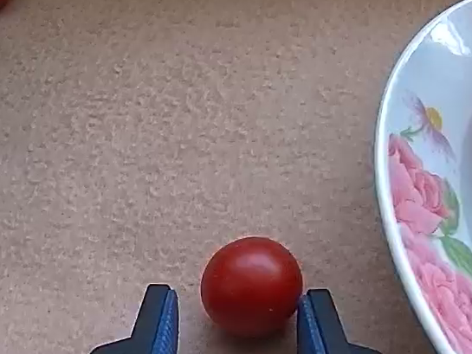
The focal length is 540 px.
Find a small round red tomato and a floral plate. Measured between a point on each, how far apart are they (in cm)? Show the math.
Small round red tomato: at (254, 284), depth ≈ 11.9 cm
Floral plate: at (446, 182), depth ≈ 12.7 cm
Difference across the image ≈ 5.4 cm
Depth difference = 12.7 - 11.9 = 0.8 cm
Distance = √(difference across the image² + depth difference²) = √(5.4² + 0.8²) = 5.5 cm
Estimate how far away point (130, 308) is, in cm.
14.1
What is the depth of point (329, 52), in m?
0.193
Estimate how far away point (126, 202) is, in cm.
16.4
